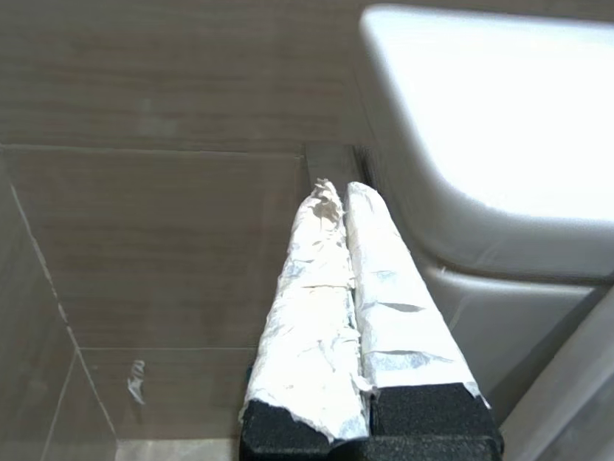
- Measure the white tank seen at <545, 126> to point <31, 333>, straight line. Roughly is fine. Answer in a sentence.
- That's roughly 0.51 m.
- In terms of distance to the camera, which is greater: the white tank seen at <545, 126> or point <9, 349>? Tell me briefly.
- Looks like point <9, 349>.
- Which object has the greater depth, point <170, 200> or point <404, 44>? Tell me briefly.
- Point <170, 200>, by depth.
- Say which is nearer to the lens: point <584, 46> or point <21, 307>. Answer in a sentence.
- Point <584, 46> is closer to the camera.
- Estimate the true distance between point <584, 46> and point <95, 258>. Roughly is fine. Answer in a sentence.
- It's about 0.48 m.
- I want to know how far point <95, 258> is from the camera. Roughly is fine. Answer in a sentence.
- I'd estimate 0.51 m.
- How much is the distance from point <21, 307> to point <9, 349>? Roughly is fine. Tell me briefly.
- About 0.04 m, straight-line.
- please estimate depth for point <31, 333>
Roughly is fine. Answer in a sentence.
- The camera is 0.49 m from point <31, 333>.
